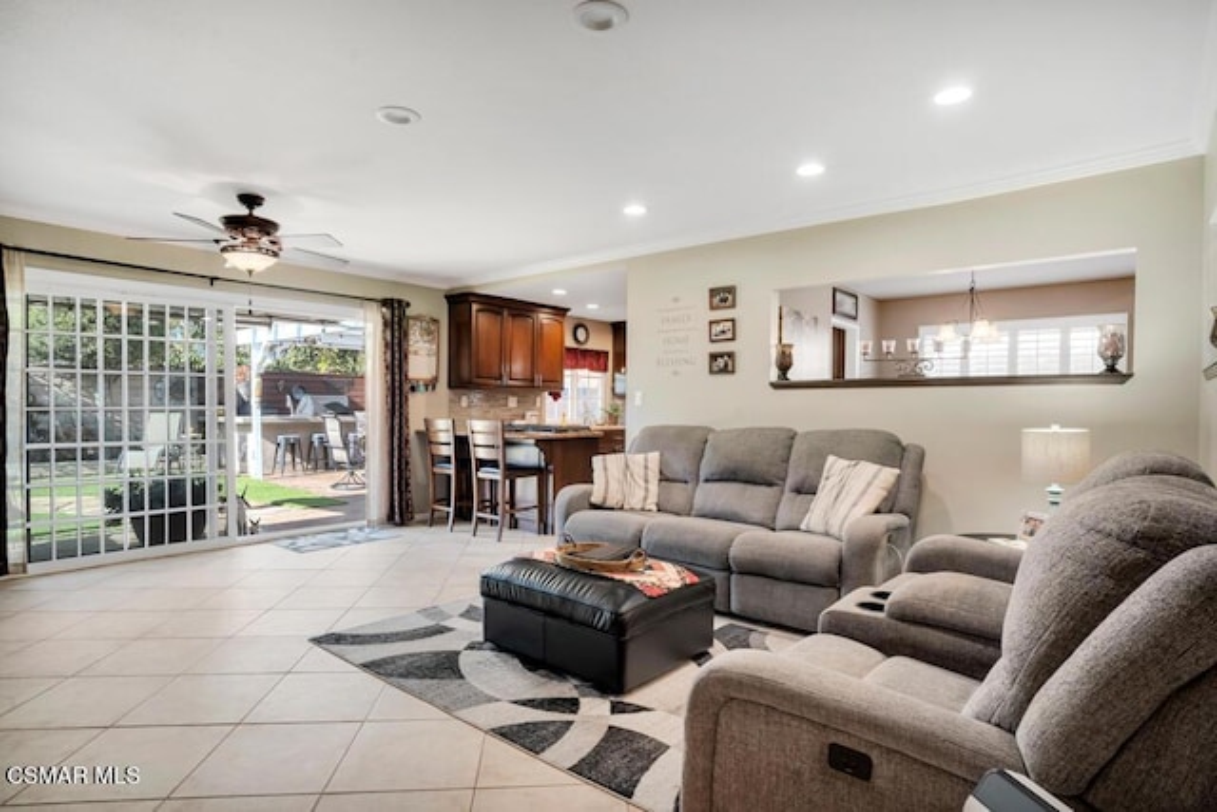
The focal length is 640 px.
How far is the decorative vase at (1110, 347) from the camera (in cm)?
332.2
